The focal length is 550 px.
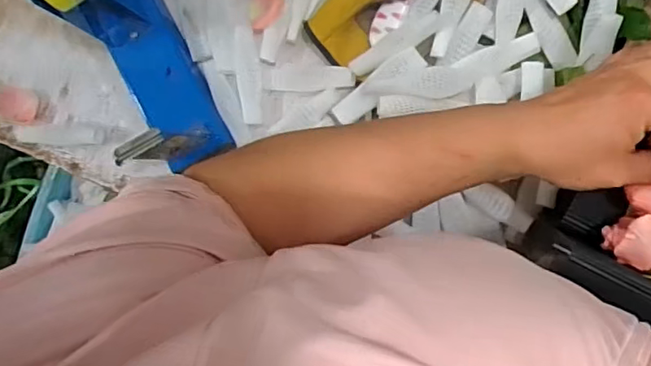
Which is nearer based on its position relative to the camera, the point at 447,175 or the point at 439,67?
the point at 447,175

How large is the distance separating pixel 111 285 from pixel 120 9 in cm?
37.8

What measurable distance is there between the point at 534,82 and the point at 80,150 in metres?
0.44

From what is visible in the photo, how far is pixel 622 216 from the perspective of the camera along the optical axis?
0.34m

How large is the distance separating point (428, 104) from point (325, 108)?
9.8 cm

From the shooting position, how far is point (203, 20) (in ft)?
1.74

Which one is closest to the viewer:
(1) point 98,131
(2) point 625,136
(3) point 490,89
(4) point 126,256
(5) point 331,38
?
(4) point 126,256

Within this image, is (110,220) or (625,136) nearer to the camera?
(110,220)

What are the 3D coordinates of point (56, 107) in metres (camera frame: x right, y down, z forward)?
(-0.273, -0.078, 0.595)

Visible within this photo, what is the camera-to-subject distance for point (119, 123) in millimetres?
590

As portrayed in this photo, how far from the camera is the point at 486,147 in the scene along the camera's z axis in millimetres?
316

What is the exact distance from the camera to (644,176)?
30.8 centimetres

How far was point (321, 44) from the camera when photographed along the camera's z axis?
1.634 feet

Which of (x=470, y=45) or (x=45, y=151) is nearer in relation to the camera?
(x=470, y=45)

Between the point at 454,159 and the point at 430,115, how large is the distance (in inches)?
1.16

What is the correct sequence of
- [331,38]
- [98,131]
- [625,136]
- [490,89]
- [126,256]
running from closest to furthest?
[126,256] → [625,136] → [490,89] → [331,38] → [98,131]

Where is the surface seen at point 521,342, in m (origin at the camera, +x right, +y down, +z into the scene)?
(0.072, 0.058, 0.197)

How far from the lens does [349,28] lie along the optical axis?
49.9cm

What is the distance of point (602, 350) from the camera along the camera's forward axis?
0.20 m

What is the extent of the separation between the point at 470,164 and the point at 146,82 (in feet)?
1.10

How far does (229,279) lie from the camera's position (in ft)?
0.76

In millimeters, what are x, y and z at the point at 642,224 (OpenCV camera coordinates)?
(191, 26, 316)

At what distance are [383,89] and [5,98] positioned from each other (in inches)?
15.87
